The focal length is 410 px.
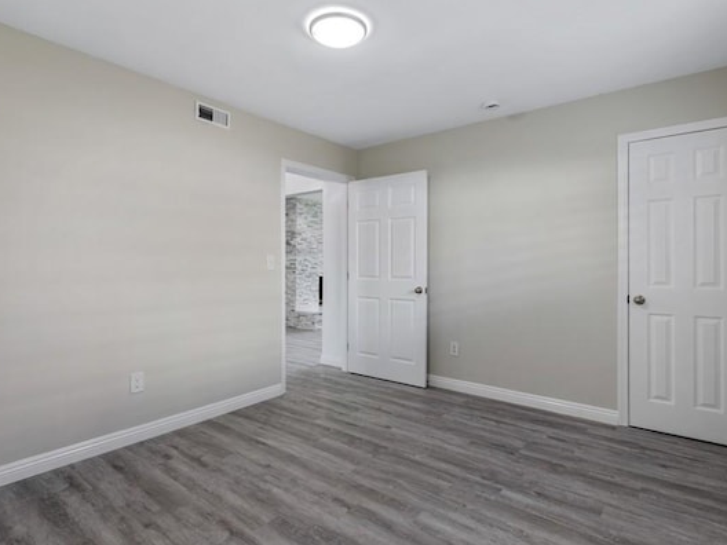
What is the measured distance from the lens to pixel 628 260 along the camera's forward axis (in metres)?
3.06

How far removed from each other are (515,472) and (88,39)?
11.6 ft

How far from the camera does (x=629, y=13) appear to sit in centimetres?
216

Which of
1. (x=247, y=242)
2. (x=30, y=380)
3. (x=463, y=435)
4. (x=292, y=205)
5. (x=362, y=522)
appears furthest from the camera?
(x=292, y=205)

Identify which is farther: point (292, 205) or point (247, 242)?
point (292, 205)

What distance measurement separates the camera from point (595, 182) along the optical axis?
3205 millimetres

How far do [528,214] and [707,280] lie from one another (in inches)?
50.9

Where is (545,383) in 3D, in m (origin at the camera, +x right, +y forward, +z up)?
(1.52, 3.43, -0.93)

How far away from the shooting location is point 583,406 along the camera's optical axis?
324 cm

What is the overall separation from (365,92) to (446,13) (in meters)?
1.06

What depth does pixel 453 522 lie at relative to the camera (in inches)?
75.2

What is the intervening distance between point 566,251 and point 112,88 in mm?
3501

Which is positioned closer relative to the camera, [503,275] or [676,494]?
[676,494]

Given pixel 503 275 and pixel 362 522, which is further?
pixel 503 275

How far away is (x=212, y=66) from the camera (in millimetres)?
2718

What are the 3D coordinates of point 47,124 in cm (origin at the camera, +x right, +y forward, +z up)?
(-184, 237, 86)

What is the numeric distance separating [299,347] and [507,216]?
368cm

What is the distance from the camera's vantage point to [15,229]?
7.34 feet

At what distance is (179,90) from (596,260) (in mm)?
3405

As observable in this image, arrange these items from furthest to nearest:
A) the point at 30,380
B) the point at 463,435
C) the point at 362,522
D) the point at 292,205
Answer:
the point at 292,205 > the point at 463,435 > the point at 30,380 > the point at 362,522

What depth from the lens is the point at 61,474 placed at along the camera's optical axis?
7.56 feet

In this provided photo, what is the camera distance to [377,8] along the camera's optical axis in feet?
6.94

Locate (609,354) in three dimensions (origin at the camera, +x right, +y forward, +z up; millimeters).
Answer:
(1870, 3139, -626)
